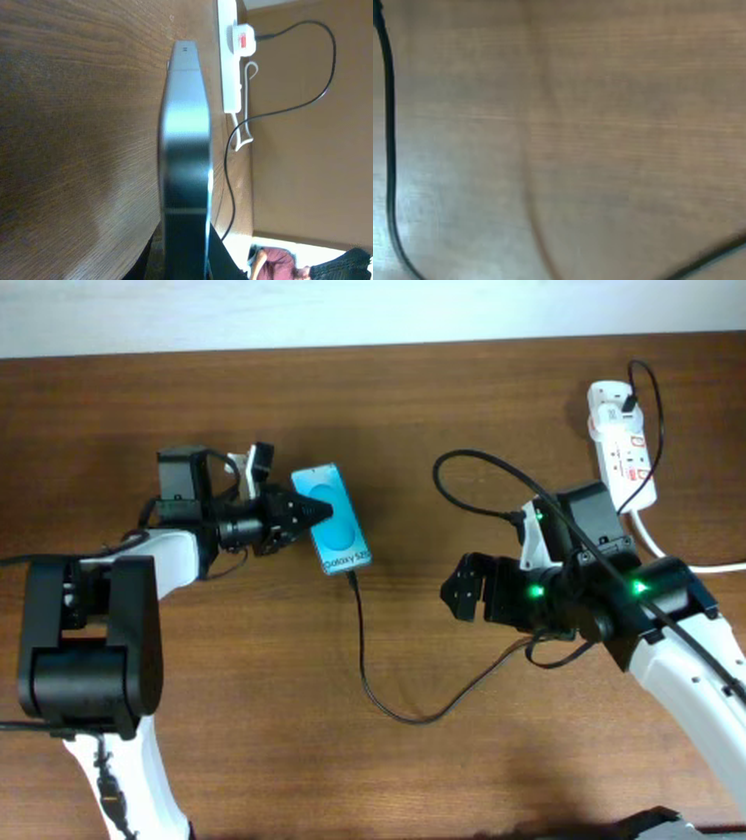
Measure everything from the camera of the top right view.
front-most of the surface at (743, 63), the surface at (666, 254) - the surface at (743, 63)
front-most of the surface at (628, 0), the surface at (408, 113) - the surface at (628, 0)
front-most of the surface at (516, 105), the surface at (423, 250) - the surface at (516, 105)
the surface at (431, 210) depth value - 12.4 in
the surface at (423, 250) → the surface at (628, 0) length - 8.1 in
